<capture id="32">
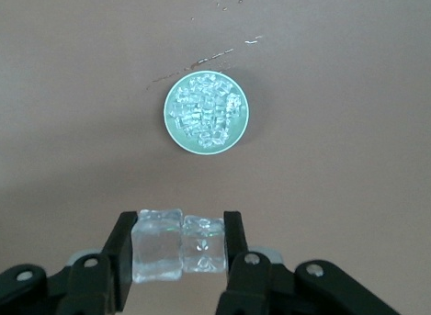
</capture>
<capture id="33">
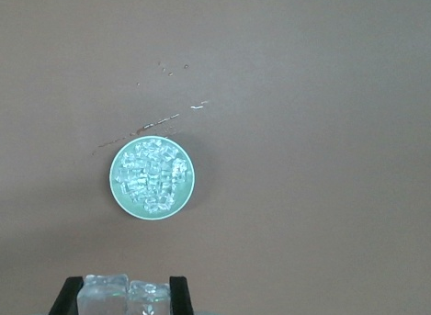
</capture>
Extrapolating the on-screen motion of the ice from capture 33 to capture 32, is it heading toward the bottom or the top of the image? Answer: the top
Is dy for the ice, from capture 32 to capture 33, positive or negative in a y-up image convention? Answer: negative
